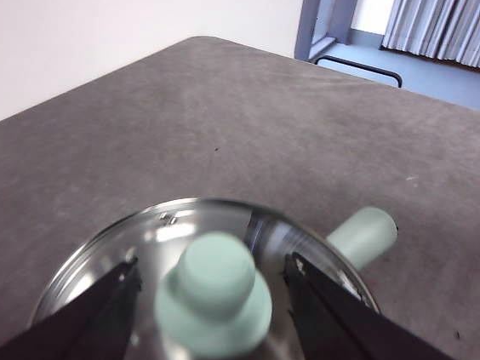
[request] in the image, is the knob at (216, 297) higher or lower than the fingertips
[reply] lower
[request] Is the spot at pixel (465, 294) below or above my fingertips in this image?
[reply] below
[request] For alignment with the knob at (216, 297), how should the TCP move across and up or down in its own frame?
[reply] right: 0.1 cm; down: 2.3 cm
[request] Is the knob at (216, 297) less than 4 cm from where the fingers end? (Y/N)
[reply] Y
